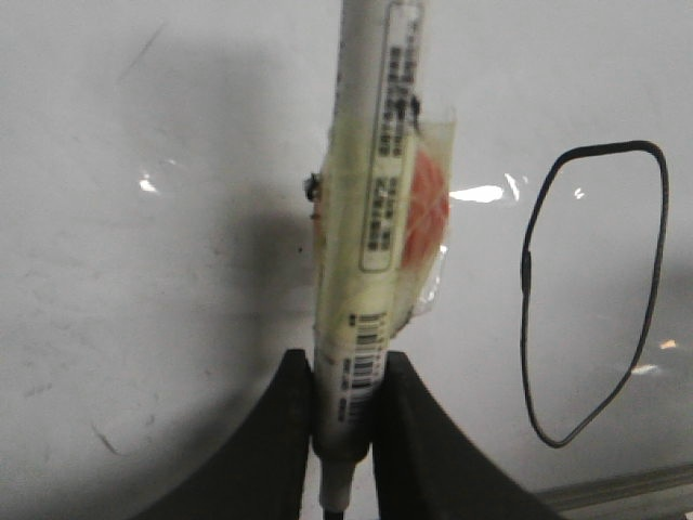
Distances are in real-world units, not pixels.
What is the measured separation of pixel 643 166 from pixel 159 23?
0.153 m

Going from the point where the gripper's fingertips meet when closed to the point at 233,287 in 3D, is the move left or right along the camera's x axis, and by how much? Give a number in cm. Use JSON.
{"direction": "left", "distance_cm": 2.7}

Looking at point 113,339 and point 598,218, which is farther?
point 598,218

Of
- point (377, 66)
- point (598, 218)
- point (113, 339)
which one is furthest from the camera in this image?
point (598, 218)

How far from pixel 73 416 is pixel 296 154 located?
0.079 meters

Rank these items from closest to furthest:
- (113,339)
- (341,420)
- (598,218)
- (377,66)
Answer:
(377,66)
(341,420)
(113,339)
(598,218)

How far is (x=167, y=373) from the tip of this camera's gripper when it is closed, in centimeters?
4.4

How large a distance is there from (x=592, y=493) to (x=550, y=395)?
0.048 metres

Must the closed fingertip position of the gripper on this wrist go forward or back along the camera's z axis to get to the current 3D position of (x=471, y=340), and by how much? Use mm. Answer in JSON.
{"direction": "forward", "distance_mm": 46}

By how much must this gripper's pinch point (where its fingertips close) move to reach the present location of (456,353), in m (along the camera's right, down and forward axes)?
(0.033, 0.002, 0.045)

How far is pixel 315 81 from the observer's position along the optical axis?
130 mm

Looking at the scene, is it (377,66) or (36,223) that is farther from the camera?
(36,223)

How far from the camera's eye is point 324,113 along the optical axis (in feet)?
0.433

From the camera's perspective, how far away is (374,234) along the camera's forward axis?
0.084m

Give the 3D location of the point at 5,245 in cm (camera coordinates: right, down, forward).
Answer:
(-7.0, 0.1, 11.1)

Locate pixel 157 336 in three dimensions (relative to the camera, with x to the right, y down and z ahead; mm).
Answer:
(-44, 23, 125)

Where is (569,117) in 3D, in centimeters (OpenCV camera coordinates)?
(6.7, -3.6, 16.2)

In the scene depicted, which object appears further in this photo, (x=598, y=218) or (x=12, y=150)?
(x=598, y=218)

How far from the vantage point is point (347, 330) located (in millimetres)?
91

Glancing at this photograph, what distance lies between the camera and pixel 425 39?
0.139 metres

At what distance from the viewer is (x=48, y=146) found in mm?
111

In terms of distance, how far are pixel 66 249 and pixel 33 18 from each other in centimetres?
4.7

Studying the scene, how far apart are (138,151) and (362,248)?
6.1 cm

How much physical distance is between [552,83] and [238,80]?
9.3cm

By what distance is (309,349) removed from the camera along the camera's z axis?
141 millimetres

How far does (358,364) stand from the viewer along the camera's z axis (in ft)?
0.308

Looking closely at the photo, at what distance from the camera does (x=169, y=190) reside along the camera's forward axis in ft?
0.396
